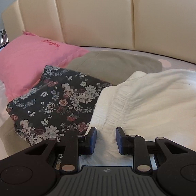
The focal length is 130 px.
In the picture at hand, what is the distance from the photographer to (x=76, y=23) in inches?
25.22

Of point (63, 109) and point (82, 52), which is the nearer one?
point (63, 109)

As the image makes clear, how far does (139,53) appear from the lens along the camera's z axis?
1.917 ft

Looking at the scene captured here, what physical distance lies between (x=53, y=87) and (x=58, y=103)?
0.06m

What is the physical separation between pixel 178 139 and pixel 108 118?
0.10m

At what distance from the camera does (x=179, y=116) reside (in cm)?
14.8

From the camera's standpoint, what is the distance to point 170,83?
0.17 m

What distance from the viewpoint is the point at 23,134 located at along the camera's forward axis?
23.3cm

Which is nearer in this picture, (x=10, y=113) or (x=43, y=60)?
(x=10, y=113)

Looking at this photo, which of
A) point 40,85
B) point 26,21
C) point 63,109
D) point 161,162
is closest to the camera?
point 161,162

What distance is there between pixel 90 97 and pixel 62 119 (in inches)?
3.19

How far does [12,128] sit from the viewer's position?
0.27 metres

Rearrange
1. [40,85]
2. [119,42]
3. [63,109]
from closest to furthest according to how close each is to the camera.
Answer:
[63,109]
[40,85]
[119,42]

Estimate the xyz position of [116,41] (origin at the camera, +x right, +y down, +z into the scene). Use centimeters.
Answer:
(9.2, -29.3, 61.1)

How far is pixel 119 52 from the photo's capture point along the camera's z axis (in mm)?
460

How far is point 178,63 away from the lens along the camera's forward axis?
1.598 feet

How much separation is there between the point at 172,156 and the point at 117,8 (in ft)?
2.02

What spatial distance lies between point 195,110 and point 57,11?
2.748 ft

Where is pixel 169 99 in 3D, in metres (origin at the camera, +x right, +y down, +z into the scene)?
(0.099, 0.002, 0.158)

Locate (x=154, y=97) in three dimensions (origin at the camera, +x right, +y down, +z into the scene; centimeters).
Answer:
(7.5, 0.0, 16.0)

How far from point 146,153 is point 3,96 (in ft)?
2.23

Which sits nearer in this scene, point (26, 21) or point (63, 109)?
point (63, 109)

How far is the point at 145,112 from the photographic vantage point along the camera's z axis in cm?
15.3
